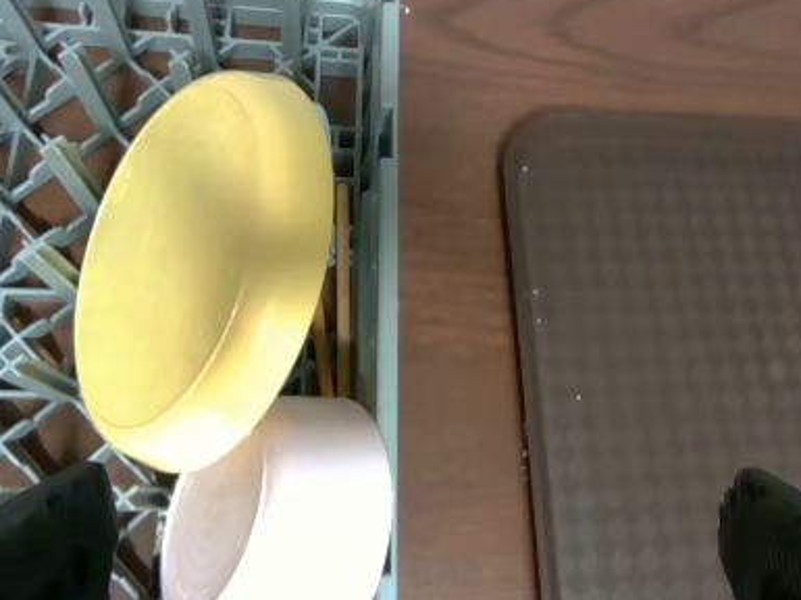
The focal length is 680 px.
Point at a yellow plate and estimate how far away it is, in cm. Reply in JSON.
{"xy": [204, 261], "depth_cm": 26.7}
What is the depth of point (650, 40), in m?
0.513
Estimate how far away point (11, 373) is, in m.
0.343
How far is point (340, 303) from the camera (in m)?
0.391
